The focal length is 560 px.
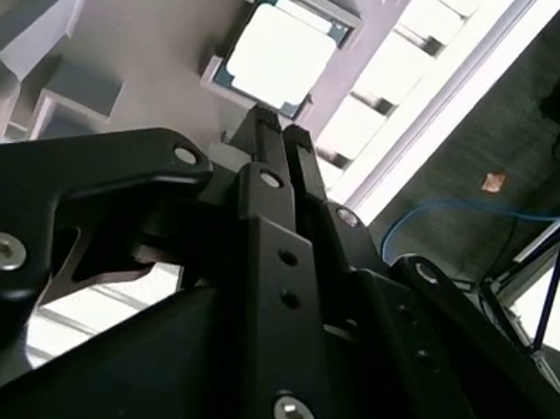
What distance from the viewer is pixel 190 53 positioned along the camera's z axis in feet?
0.915

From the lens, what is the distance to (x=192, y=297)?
0.086 metres

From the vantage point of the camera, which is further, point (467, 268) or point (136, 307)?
point (467, 268)

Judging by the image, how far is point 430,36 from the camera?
294mm

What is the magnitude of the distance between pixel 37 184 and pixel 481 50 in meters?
0.271

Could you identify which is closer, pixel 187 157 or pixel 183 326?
pixel 183 326

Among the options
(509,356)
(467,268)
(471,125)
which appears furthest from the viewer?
(467,268)

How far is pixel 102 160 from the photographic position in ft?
0.325

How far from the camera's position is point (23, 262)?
0.072 m

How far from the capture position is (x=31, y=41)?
0.193 m

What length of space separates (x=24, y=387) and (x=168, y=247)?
52mm

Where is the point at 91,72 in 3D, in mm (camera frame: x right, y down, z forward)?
(-97, -71, 279)

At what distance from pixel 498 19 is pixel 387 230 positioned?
1.153 m

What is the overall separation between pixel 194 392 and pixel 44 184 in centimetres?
4.1

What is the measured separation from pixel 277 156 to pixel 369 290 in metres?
0.053

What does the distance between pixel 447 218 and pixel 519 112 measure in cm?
30.2

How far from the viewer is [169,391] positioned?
6.9 centimetres

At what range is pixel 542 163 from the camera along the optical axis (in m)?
1.354

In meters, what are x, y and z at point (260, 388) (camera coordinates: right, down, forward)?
(-0.002, 0.021, 0.068)

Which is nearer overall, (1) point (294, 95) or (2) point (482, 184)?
(1) point (294, 95)

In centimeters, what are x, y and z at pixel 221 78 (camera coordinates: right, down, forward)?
(-2.9, -6.5, 27.5)

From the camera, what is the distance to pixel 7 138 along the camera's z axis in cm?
30.2

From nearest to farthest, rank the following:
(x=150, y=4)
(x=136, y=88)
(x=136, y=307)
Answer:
1. (x=150, y=4)
2. (x=136, y=88)
3. (x=136, y=307)
